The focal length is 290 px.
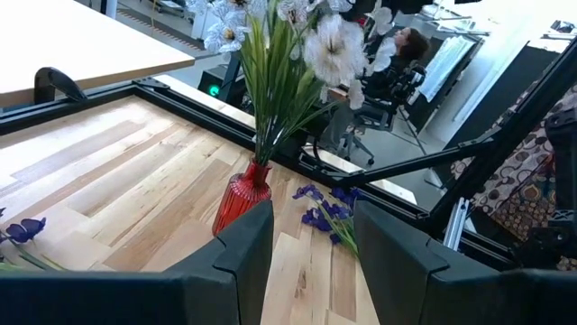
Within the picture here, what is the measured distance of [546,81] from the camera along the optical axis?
19.04 inches

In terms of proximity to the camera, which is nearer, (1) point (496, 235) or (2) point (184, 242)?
(2) point (184, 242)

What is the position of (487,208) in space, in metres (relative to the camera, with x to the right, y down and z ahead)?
(1.797, 0.393, 2.639)

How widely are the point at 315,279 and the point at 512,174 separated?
290.4 cm

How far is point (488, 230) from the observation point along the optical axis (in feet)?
8.116

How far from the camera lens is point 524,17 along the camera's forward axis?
343.4cm

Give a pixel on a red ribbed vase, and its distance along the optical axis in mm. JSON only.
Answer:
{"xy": [241, 200], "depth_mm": 336}

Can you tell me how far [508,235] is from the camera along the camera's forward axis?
2237mm

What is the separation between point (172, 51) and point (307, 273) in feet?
2.997

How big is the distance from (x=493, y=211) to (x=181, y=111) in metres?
2.822

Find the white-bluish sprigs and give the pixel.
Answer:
(297,32)

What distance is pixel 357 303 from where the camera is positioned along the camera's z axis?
1.314 feet

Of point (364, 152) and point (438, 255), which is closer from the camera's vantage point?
point (438, 255)

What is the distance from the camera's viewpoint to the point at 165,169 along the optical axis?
474mm

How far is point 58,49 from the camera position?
2.226ft

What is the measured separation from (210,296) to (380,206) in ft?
2.093

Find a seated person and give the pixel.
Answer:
(407, 45)

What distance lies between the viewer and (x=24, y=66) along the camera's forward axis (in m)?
0.562

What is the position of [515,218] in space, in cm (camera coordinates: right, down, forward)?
(176.0, 42.2, 225.9)

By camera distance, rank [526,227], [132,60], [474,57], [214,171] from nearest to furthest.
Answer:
[214,171] → [132,60] → [526,227] → [474,57]
